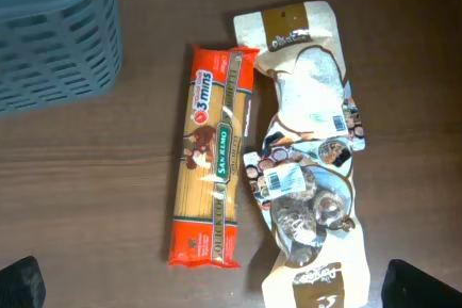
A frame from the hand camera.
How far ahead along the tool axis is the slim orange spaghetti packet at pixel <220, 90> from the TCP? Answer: 38.3 cm
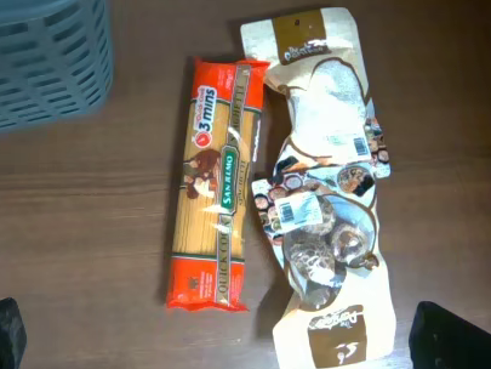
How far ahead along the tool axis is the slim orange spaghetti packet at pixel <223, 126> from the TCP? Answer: 37.0 cm
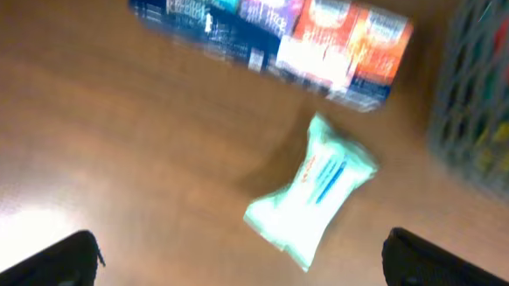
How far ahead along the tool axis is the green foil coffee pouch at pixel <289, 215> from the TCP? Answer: 15.0 cm
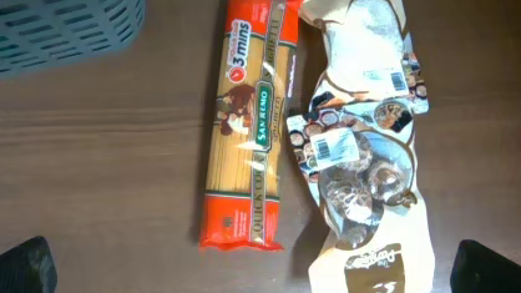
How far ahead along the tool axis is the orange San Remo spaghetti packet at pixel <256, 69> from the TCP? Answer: 36.6 cm
